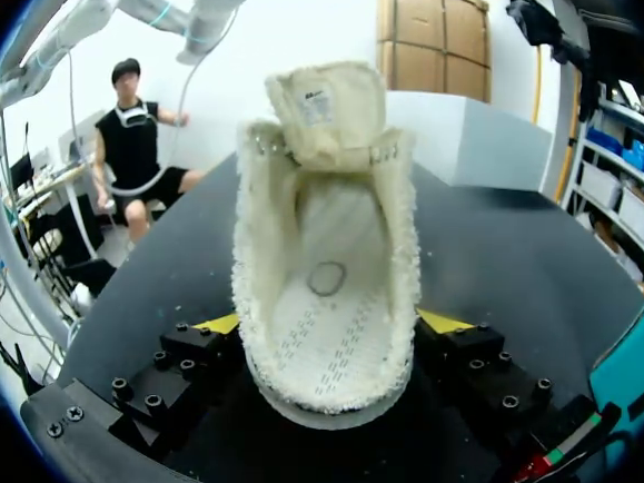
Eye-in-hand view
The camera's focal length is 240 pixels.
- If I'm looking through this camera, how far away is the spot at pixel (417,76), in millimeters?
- 1074 mm
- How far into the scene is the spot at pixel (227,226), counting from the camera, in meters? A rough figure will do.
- 0.22 m
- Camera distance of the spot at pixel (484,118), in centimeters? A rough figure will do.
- 26 cm
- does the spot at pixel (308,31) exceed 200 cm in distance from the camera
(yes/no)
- no
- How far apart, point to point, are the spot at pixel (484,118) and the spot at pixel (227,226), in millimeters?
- 381 mm
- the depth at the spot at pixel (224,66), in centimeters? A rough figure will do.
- 109 cm
